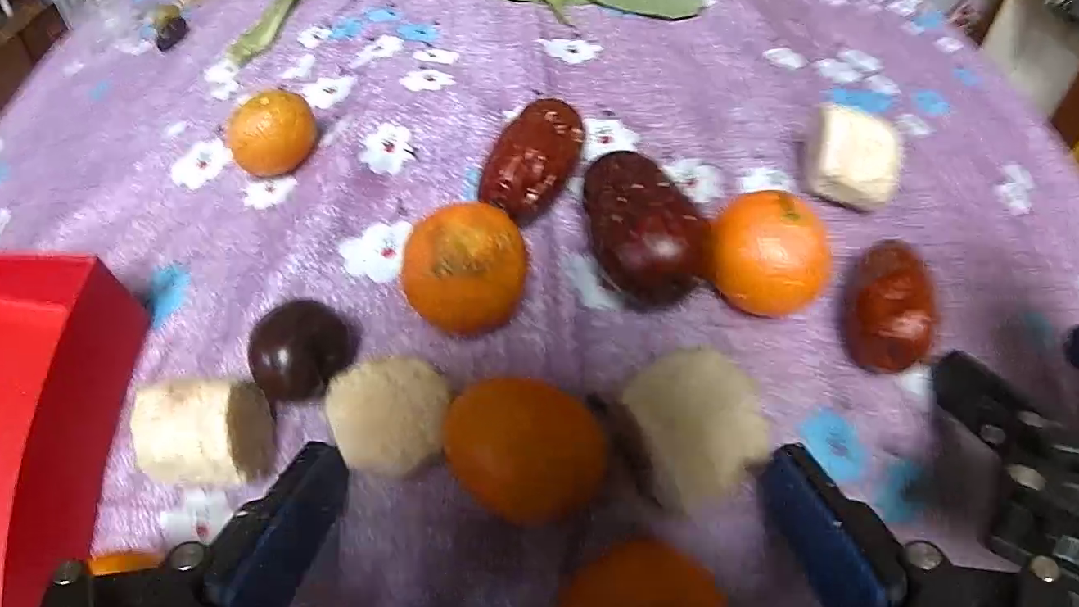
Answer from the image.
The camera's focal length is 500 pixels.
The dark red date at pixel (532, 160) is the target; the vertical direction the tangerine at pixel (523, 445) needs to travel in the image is up.
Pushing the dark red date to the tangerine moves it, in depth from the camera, closer
